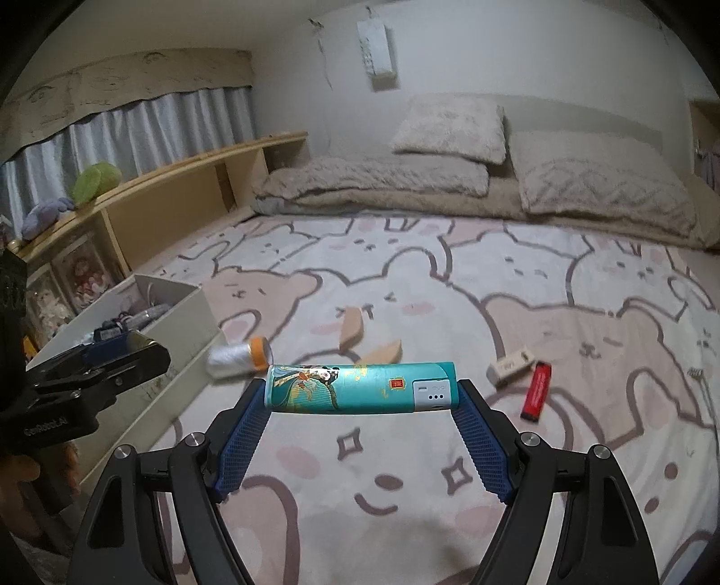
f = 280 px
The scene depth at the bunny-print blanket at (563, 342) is 28.0 cm.
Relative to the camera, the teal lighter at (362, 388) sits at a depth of 10.6 cm.
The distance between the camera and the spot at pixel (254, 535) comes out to 15.7 cm.
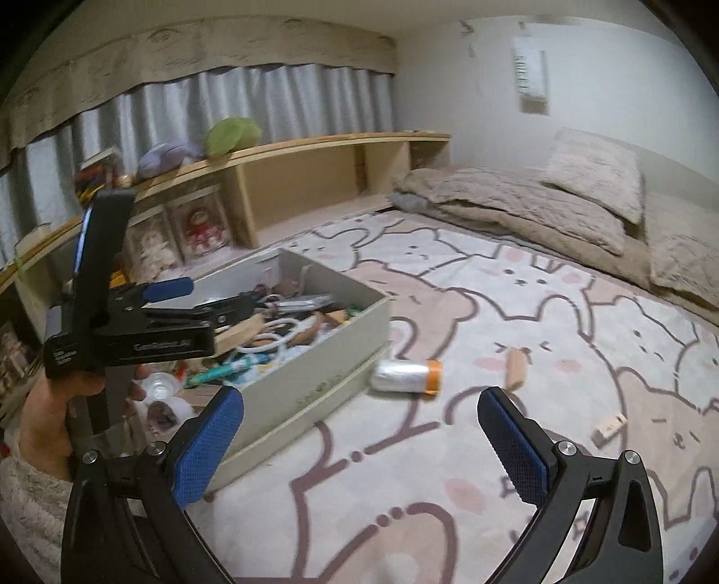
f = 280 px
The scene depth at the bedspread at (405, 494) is 22.4 cm.
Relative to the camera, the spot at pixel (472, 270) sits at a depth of 60.5 cm.
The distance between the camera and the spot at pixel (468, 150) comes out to 110.2 cm.
